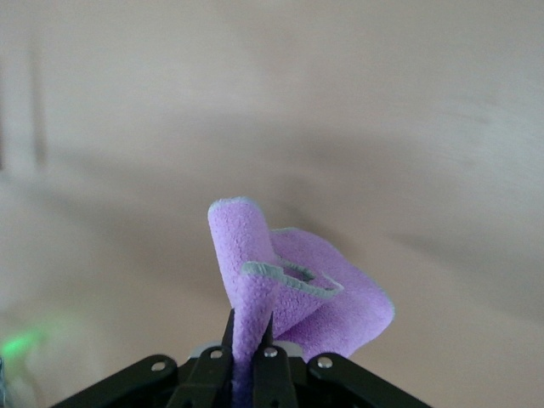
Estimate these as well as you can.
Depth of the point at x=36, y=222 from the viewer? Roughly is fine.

68 cm

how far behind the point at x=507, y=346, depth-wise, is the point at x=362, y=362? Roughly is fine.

7 cm

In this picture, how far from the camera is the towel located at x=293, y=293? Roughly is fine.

15 cm

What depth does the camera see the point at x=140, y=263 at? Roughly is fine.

58 cm

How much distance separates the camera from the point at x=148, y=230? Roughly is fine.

56 cm

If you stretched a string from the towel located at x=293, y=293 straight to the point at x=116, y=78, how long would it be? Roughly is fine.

53 cm

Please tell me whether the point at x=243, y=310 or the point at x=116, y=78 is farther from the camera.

The point at x=116, y=78

